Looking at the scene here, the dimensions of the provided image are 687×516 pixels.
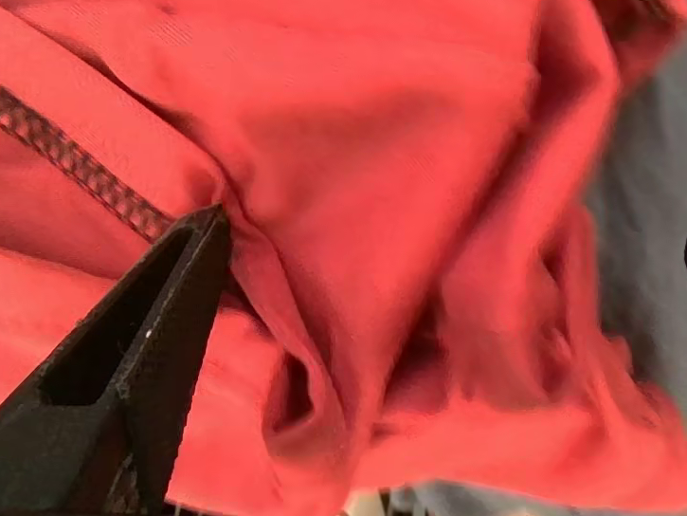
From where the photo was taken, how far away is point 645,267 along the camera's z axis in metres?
0.130

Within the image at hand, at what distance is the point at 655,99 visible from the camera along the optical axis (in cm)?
11.7

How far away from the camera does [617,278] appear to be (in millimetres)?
131

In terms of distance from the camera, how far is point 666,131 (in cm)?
11.9

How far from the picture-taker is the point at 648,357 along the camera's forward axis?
0.450 ft
